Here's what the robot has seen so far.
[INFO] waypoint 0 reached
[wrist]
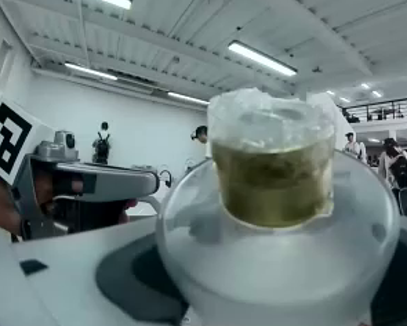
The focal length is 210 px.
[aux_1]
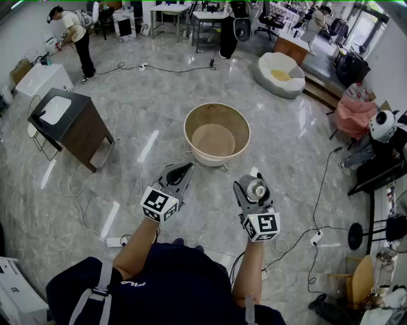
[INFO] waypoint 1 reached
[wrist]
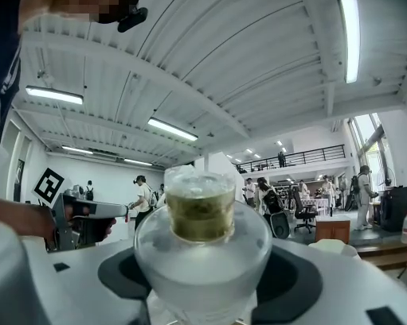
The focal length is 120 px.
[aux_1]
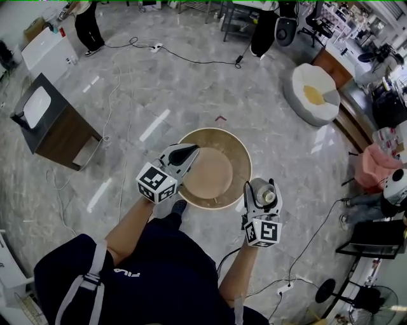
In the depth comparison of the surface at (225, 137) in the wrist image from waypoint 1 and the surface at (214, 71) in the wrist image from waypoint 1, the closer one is the surface at (214, 71) in the wrist image from waypoint 1.
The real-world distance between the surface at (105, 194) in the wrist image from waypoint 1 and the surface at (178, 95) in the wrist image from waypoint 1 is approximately 5.06 m.
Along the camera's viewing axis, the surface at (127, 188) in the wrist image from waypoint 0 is 0.22 m out.
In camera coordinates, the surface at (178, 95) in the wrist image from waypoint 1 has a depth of 2.03 m.
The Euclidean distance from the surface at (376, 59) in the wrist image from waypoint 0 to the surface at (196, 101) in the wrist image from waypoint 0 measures 4.45 m.
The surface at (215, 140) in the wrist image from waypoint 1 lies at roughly 3.82 m from the camera.
